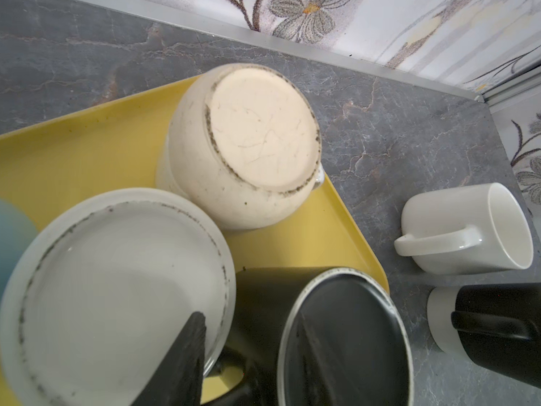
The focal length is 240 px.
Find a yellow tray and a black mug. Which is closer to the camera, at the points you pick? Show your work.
Yellow tray: pixel (88, 153), depth: about 16.6 cm
Black mug: pixel (517, 328), depth: about 20.0 cm
Compare the depths: 16.6 < 20.0
Closer: yellow tray
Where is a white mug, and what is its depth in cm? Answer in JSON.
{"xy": [466, 231], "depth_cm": 22.1}
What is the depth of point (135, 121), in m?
0.186
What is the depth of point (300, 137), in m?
0.129
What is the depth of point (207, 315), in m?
0.094
